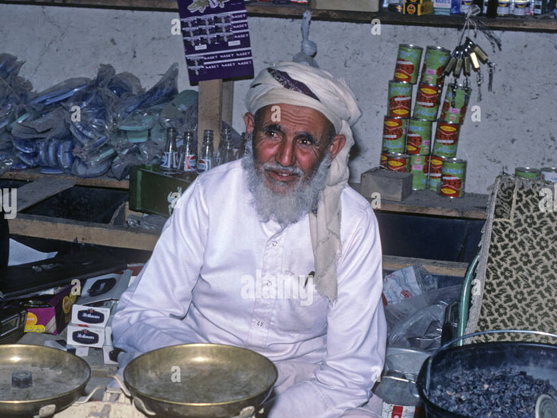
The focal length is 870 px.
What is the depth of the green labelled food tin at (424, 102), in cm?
489.1
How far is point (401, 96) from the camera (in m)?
4.89
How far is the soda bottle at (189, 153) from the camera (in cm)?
468.0
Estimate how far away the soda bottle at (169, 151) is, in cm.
472.3
